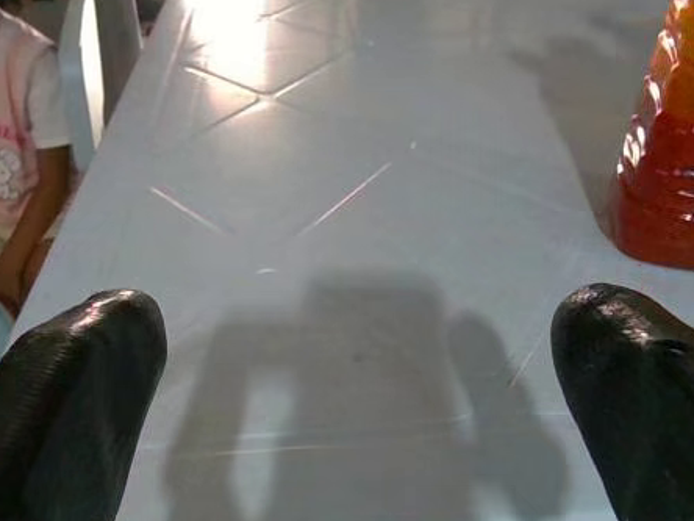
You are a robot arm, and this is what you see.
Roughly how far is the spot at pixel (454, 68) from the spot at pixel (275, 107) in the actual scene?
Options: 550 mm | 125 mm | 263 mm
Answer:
125 mm
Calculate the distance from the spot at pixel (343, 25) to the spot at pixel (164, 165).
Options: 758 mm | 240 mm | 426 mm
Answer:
240 mm
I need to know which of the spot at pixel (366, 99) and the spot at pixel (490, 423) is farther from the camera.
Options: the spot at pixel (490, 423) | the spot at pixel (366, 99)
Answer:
the spot at pixel (366, 99)
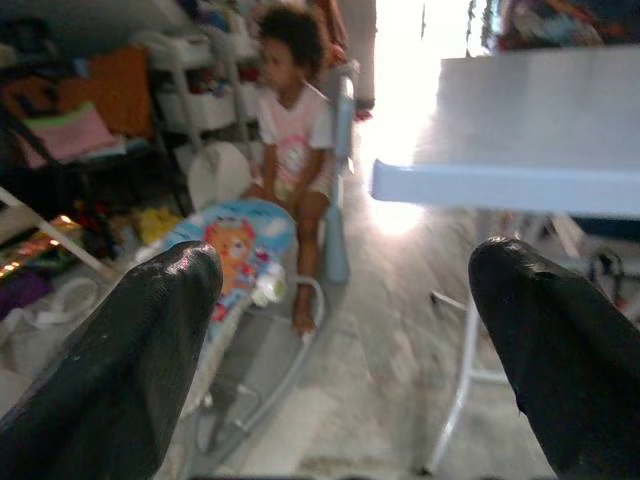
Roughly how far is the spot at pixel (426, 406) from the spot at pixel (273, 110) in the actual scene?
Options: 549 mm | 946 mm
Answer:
946 mm
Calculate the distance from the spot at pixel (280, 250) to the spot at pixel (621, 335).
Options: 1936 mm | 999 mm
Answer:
999 mm
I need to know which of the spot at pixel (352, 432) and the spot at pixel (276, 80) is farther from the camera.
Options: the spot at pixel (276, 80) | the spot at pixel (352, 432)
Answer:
the spot at pixel (276, 80)
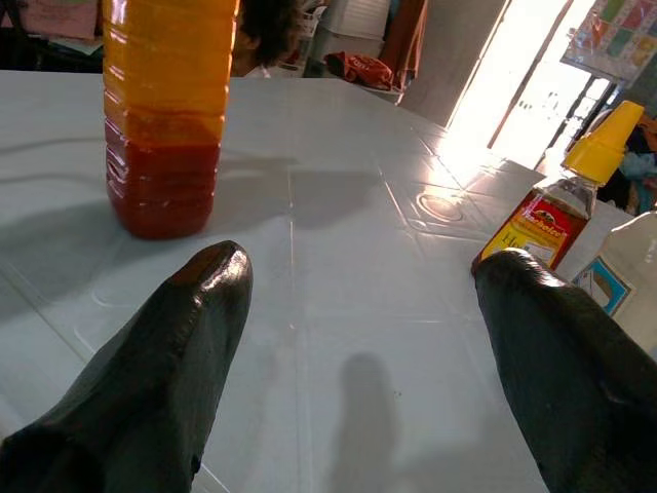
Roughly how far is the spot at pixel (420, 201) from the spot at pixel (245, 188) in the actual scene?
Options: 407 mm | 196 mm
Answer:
196 mm
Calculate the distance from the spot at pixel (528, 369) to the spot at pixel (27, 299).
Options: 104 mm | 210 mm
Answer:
210 mm
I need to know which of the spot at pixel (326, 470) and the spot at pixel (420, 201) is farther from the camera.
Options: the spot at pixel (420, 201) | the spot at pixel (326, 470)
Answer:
the spot at pixel (420, 201)
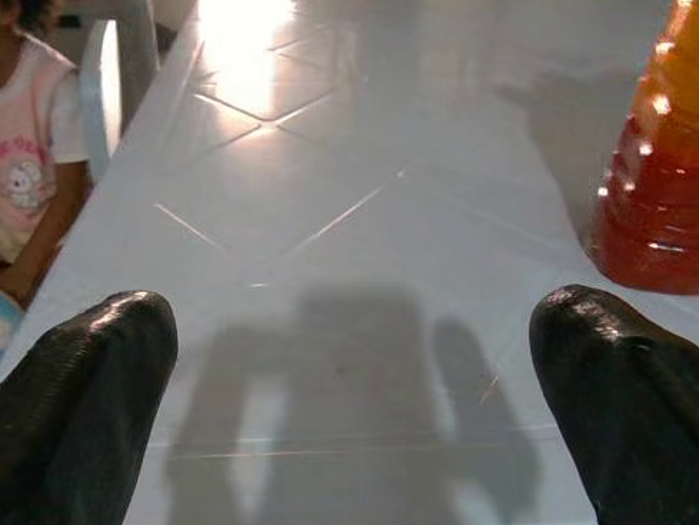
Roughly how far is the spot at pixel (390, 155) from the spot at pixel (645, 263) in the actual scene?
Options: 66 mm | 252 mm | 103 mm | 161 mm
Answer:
161 mm
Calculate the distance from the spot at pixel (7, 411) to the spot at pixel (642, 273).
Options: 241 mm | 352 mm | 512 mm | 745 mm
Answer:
241 mm
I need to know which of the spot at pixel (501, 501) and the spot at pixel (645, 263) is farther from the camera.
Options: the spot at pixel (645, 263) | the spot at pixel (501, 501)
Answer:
the spot at pixel (645, 263)
